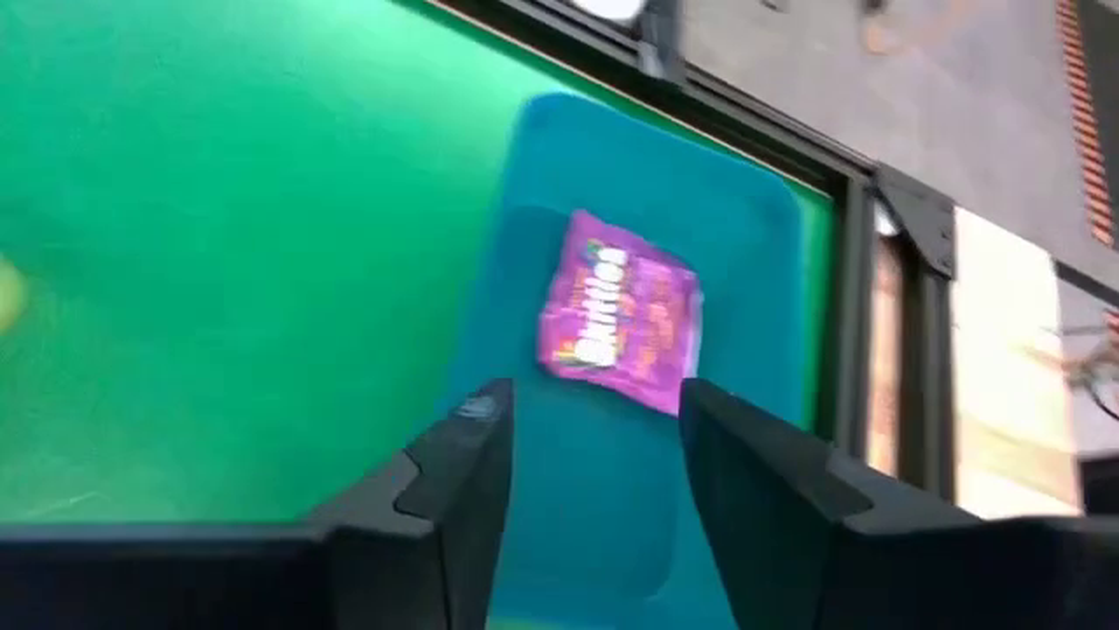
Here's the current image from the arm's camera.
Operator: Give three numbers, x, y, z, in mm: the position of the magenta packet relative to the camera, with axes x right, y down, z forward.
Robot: (30, 9, 263)
